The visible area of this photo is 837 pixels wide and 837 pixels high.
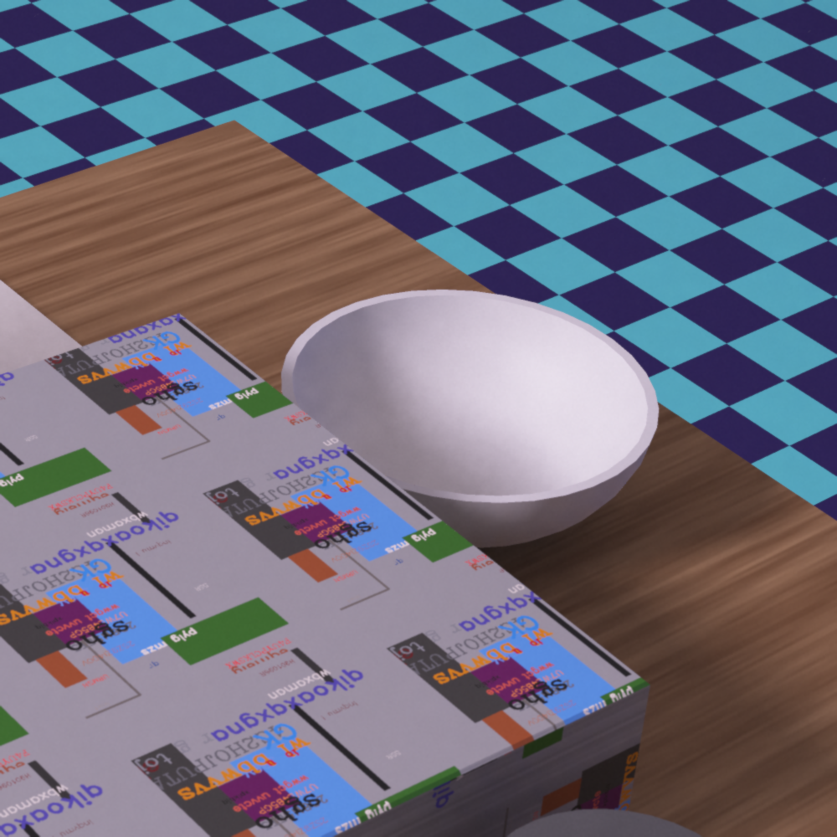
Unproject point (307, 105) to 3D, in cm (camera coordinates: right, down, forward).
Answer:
(-9.0, -25.3, 250.2)

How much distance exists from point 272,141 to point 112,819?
182.7 cm

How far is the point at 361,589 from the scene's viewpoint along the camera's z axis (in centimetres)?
72.1

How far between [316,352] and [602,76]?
177.4 cm

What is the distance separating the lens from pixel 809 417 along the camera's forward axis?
7.194ft

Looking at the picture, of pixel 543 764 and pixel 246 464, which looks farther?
pixel 246 464

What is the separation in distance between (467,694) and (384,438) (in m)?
0.177

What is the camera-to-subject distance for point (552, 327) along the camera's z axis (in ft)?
2.841

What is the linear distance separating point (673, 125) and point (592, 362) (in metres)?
1.696

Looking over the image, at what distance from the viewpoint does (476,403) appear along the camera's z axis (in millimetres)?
871

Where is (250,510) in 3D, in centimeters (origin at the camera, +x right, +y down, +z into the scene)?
(-4.0, 2.2, 74.2)

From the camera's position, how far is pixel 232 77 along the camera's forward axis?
2530mm

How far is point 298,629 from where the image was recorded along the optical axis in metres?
0.706

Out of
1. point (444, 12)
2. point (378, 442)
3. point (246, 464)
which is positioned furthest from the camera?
point (444, 12)

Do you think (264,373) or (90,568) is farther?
(264,373)

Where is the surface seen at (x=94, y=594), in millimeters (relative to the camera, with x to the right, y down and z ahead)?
(-74, 40, 710)

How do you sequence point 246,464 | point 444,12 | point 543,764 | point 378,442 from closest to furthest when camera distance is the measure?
point 543,764, point 246,464, point 378,442, point 444,12

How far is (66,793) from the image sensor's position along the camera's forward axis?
2.141 ft

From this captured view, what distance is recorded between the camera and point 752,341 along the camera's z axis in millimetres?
2269

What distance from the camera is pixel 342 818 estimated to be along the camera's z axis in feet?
2.147

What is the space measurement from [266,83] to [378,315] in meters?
1.686

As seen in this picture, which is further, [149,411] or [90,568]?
[149,411]

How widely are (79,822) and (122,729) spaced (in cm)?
3.1
